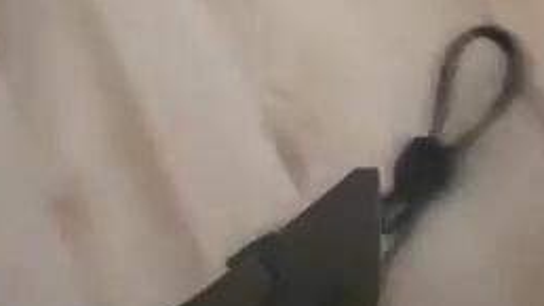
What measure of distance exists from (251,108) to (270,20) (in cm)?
3.5

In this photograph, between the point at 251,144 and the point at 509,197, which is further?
the point at 251,144

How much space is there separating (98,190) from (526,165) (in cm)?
16.6

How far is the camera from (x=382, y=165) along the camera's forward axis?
0.244m

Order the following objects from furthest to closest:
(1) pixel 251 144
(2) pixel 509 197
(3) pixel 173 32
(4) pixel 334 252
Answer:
(3) pixel 173 32 → (1) pixel 251 144 → (2) pixel 509 197 → (4) pixel 334 252

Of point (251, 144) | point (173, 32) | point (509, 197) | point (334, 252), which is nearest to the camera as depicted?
point (334, 252)

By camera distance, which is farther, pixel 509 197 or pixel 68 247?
pixel 68 247

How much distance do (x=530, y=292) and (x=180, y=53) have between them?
16.1 centimetres

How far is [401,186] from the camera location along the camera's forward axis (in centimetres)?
23.7

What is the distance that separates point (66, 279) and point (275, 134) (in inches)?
3.92

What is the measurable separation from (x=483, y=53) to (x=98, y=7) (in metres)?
0.164

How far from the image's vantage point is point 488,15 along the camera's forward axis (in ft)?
0.769

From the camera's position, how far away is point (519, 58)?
0.748 feet

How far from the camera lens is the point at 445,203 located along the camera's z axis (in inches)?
9.17

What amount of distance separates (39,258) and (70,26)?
95mm

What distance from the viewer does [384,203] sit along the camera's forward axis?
0.240 metres

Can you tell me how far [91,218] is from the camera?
0.288 metres

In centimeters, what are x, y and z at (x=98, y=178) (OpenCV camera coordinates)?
(-6.6, 0.9, 29.0)

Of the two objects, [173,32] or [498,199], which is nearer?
[498,199]

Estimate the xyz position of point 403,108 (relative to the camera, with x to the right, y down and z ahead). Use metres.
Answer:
(0.048, -0.016, 0.243)

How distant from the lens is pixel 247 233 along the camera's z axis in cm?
26.1

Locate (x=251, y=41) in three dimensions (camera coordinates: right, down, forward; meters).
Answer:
(-0.007, -0.044, 0.271)

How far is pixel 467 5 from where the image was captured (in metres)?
0.238
